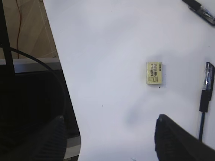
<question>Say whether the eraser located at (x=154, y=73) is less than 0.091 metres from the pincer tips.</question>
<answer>No</answer>
